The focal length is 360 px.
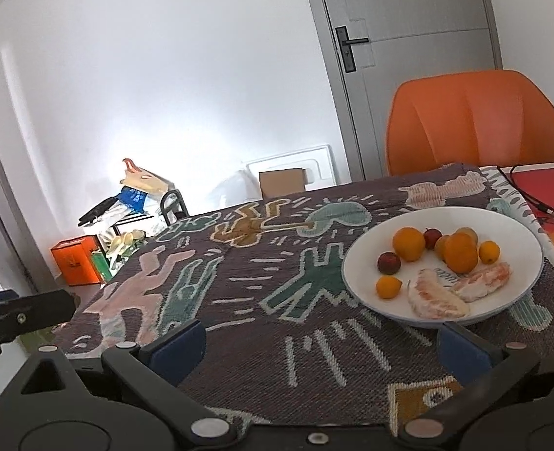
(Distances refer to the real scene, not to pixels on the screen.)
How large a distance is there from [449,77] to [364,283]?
724mm

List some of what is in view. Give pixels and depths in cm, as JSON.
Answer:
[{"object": "plate", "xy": [523, 284], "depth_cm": 25.7}, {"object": "tabletop", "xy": [260, 328], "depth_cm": 37.3}]

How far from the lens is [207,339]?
0.384 meters

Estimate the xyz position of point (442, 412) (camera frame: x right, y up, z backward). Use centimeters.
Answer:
(3.0, -3.5, -5.6)

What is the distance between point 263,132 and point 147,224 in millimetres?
847

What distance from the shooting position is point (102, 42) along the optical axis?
1832 millimetres

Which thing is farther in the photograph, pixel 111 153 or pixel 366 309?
pixel 111 153

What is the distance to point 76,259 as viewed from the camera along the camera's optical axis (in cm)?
239.7

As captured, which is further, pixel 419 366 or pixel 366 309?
pixel 366 309

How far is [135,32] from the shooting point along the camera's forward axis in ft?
5.806

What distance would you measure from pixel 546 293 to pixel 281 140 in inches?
67.76

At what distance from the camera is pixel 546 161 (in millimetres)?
684

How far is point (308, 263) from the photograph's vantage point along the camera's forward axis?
18.16 inches

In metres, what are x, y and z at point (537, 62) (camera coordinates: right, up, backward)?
(1.015, 0.668, -1.070)

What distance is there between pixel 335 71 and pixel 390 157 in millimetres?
1059

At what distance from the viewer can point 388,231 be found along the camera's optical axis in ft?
1.362

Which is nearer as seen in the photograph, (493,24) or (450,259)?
(450,259)

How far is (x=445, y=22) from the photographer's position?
4.701 ft
